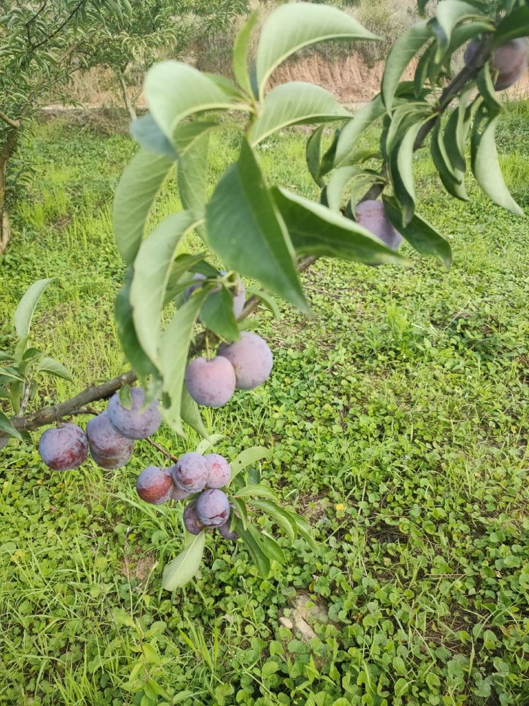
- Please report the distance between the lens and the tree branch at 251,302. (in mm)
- 520 millimetres.
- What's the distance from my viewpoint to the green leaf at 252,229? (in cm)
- 36 centimetres.
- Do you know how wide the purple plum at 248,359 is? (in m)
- 0.04 metres.
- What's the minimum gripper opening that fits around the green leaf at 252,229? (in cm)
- 4 centimetres.
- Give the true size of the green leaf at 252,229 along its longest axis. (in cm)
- 9 centimetres.
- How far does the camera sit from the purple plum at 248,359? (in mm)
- 519 millimetres.
